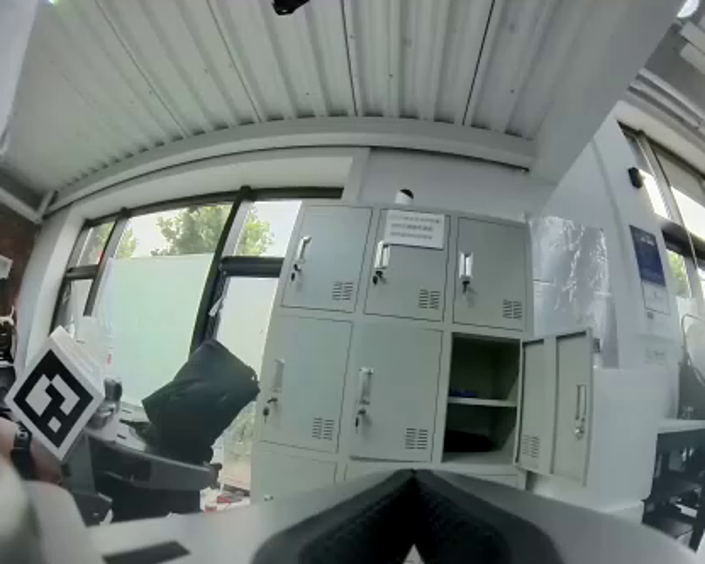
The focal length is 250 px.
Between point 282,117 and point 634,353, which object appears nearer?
point 634,353

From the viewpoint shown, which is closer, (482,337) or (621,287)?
(482,337)

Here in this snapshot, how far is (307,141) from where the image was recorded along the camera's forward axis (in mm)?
1769

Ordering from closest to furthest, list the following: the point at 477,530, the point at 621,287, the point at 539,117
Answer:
the point at 477,530
the point at 621,287
the point at 539,117

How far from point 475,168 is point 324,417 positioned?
1.703 meters

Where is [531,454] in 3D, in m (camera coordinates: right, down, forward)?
(0.495, 0.488, 0.502)

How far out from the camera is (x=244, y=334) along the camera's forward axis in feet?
5.432

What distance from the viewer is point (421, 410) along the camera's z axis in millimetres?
666

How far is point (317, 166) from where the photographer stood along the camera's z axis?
71.68 inches

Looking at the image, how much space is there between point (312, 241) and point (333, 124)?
120.1 cm

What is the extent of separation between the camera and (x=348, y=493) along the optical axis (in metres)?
0.075

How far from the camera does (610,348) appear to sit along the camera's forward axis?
0.632m

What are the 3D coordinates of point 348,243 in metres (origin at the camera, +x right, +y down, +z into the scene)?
(-0.017, -0.138, 0.933)

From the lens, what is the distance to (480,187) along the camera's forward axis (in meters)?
1.493

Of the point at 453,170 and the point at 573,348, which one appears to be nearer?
the point at 573,348

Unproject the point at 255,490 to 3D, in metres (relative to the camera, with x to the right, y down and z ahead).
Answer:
(-0.354, 0.634, 0.661)

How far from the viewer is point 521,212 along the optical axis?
4.530ft

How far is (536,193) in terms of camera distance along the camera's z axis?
1424mm

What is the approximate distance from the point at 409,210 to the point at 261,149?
4.797ft

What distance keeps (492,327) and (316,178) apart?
5.444 ft

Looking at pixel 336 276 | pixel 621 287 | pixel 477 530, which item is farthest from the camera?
pixel 621 287

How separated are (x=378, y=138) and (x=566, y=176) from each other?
1.381m

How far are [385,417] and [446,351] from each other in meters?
0.276
